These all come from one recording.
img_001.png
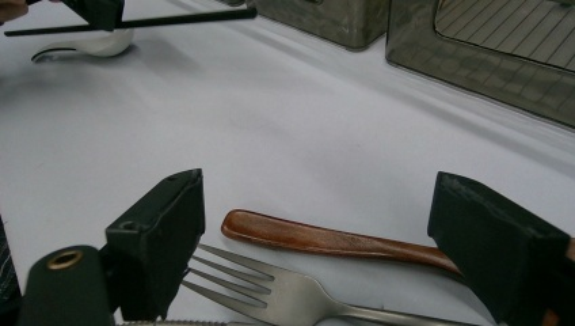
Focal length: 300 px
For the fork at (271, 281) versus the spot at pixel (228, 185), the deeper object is the spot at pixel (228, 185).
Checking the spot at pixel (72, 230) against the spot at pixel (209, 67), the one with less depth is the spot at pixel (72, 230).
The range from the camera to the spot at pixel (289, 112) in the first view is 0.20 m.
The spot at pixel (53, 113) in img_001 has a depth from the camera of 0.26 m.
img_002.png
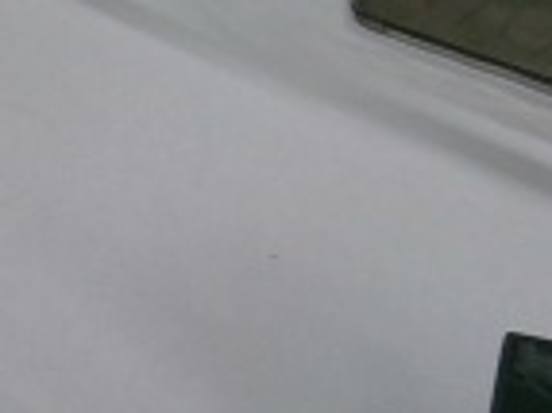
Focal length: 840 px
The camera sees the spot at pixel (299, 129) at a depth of 0.21 m.
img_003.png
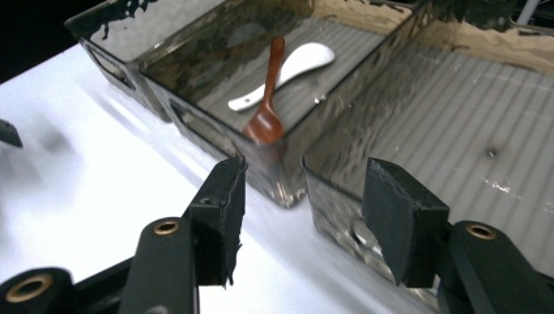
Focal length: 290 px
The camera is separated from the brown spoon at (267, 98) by 0.27 m.
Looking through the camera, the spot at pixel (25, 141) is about 0.33 m away.
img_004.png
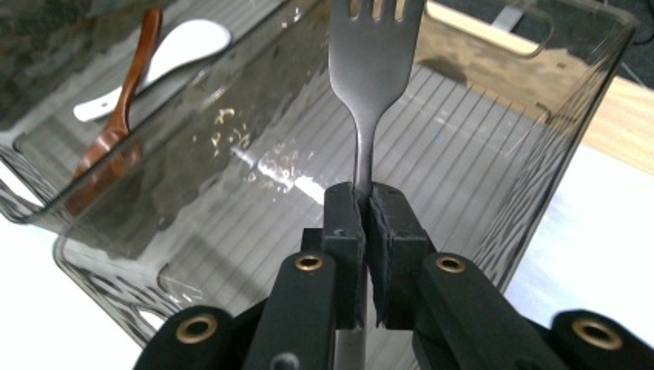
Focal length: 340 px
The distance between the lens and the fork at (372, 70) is 0.09 m.
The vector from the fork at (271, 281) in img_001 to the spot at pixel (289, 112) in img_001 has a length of 0.11 m.
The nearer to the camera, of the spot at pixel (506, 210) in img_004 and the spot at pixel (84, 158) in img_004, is the spot at pixel (506, 210) in img_004.
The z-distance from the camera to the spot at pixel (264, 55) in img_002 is 0.23 m.
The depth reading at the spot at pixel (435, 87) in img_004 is 0.25 m.
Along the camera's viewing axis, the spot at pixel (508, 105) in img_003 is 0.24 m out.
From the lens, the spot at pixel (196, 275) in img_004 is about 0.20 m away.
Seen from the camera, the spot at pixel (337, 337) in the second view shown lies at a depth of 0.17 m.
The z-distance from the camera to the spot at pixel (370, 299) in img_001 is 0.12 m.
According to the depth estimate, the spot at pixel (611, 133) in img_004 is 0.25 m from the camera.
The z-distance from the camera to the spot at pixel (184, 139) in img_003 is 0.28 m.
